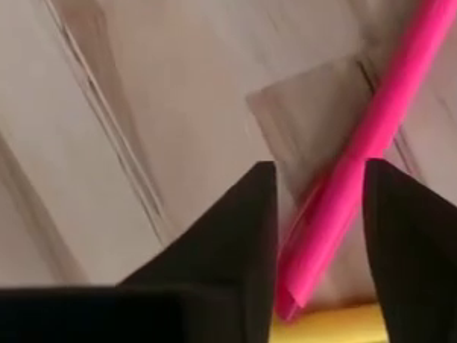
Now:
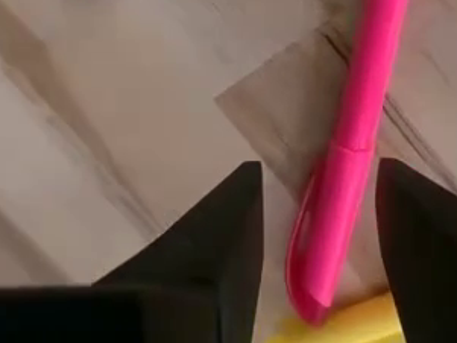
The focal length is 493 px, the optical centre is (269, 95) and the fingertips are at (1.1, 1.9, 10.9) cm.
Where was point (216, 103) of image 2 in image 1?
[246, 101]
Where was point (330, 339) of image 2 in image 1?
[296, 338]
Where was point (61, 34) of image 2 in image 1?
[123, 8]
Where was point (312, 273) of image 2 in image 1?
[295, 275]
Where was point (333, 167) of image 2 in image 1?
[337, 181]
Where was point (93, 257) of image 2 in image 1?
[97, 234]
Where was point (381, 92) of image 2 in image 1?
[397, 121]
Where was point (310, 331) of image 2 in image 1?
[280, 327]
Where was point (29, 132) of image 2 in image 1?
[66, 91]
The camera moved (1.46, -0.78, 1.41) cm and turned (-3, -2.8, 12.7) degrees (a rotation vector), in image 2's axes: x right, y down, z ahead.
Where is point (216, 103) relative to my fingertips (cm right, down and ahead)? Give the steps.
In image 1: (246, 101)
Lens distortion: small
Without the rotation = (246, 101) rotated by (3, 2.8, -12.7) degrees = (269, 78)
Parallax in x = 269 − 216 = 53 px
Pixels from centre = 269 − 269 = 0 px
Depth = (focal length × move right − pixels from centre × move ahead) / parallax = (493 × 1.46 − 0 × 1.41) / 53 = (719.78 − 0) / 53 = 719.78 / 53 = 13.6 cm
Right of the camera = (x − centre x) × depth / focal length = (216 − 269) × 13.6 / 493 = -1.5 cm
Down from the camera = (y − centre y) × depth / focal length = (103 − 95) × 13.6 / 493 = 0.2 cm
Offset = (right, down, depth) − fingertips = (-1.5, 0.2, 13.6) − (1.1, 1.9, 10.9) = (-2.6, -1.7, 2.7) cm
Between the fingers? no
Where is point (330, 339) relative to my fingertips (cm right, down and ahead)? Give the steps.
In image 1: (296, 338)
Lens distortion: small
Without the rotation = (296, 338) rotated by (3, 2.8, -12.7) degrees = (368, 294)
Parallax in y = 294 − 339 = -45 px
Pixels from centre = 294 − 95 = 199 px
Depth = (focal length × move down − pixels from centre × move ahead) / parallax = (493 × (-0.78) − 199 × 1.41) / (-45) = (-384.54 − 280.59) / (-45) = -665.13 / (-45) = 14.8 cm
Right of the camera = (x − centre x) × depth / focal length = (330 − 269) × 14.8 / 493 = 1.8 cm
Down from the camera = (y − centre y) × depth / focal length = (339 − 95) × 14.8 / 493 = 7.3 cm
Offset = (right, down, depth) − fingertips = (1.8, 7.3, 14.8) − (1.1, 1.9, 10.9) = (0.7, 5.4, 3.9) cm
Between the fingers? no
